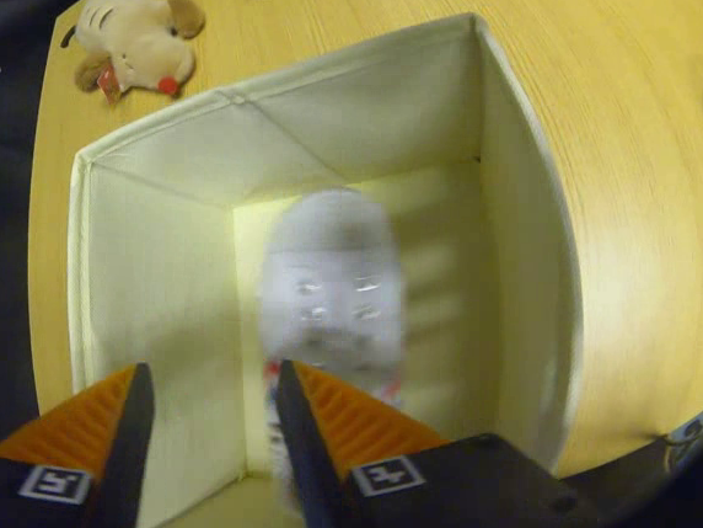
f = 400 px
For this image, determine the depth of the plush dog at <137, 42>.
A: 31 centimetres B: 22 centimetres C: 43 centimetres D: 15 centimetres
=> A
How far off is the point at <81, 366> from the plush dog at <137, 42>?
A: 16 centimetres B: 36 centimetres C: 24 centimetres D: 53 centimetres
=> B
What is the distance between the camera and the point at <42, 31>?
A: 99 centimetres B: 48 centimetres C: 204 centimetres
=> B
Pick the nearer of the point at <245, 37> and the point at <395, 218>.
A: the point at <395, 218> B: the point at <245, 37>
=> A
